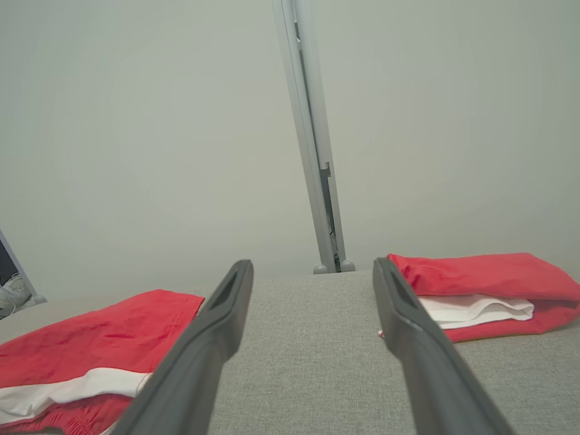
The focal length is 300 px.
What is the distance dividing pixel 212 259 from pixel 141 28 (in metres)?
0.57

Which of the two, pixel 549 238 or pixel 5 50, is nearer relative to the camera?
pixel 549 238

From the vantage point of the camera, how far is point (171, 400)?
5.9cm

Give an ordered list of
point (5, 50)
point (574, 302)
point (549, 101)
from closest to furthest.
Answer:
point (574, 302)
point (549, 101)
point (5, 50)

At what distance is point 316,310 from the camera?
1.217 ft

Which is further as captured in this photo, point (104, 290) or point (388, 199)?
point (104, 290)

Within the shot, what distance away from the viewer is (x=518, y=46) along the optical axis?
0.58 metres

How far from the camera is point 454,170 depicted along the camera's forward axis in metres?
0.67

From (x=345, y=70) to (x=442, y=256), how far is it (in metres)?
0.50

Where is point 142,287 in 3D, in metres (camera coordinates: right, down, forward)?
(-0.445, 0.211, 0.901)

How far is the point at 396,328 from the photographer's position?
3.16 inches

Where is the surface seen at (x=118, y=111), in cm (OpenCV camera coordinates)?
(-42.4, -26.2, 77.4)

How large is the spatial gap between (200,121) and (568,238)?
93.8 cm

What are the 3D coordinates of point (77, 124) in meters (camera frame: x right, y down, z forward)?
(-0.549, -0.240, 0.803)

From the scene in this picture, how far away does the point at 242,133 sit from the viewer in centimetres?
73.4

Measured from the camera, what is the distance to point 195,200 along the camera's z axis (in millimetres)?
798

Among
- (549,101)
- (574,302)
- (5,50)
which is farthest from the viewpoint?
(5,50)

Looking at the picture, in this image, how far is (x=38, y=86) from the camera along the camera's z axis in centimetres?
79.4

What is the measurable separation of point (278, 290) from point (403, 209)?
1.375ft

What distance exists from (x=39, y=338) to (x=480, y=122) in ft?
2.68

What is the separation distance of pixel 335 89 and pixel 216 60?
0.28m

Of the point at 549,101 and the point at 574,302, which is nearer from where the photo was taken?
the point at 574,302

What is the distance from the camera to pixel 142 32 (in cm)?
71.5
